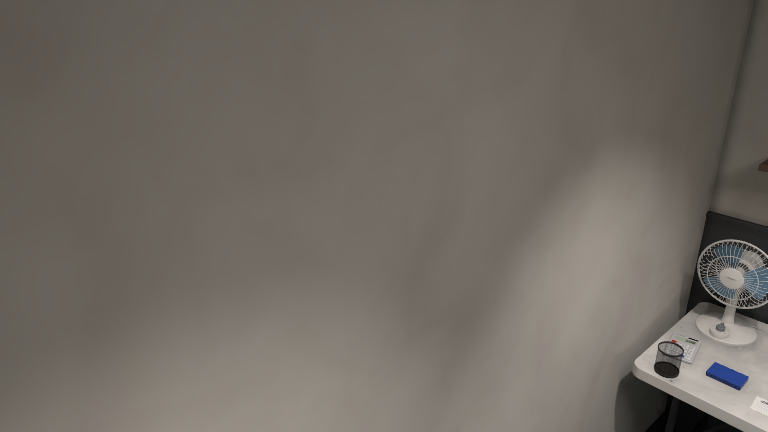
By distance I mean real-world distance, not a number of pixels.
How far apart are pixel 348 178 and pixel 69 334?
0.49 meters

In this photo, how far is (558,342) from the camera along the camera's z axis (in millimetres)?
1767

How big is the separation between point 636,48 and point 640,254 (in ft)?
2.50

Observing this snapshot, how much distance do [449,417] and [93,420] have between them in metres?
0.90

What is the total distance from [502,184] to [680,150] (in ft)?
3.22

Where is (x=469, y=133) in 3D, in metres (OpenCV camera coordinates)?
(0.178, -0.172, 1.197)

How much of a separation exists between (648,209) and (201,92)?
1.61m

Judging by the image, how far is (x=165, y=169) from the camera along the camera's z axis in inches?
31.14

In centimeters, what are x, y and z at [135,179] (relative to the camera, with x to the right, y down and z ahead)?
(-33.2, -4.9, 76.8)

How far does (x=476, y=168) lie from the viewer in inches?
49.08

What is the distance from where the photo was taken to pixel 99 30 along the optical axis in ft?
2.26

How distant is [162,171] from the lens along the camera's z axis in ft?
2.59

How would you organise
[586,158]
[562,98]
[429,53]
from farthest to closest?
[586,158]
[562,98]
[429,53]

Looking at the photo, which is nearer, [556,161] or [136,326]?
[136,326]

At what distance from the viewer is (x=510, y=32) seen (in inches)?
46.82

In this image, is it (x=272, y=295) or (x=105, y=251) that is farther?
(x=272, y=295)

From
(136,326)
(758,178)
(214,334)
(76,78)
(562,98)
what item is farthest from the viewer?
(758,178)

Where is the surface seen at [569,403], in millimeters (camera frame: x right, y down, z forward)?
(633, 640, 1963)

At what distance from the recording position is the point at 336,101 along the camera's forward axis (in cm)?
94.8

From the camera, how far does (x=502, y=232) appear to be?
4.547ft

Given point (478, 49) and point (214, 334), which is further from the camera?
point (478, 49)

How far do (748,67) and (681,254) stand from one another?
0.73m

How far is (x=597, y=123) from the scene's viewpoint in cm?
153.5
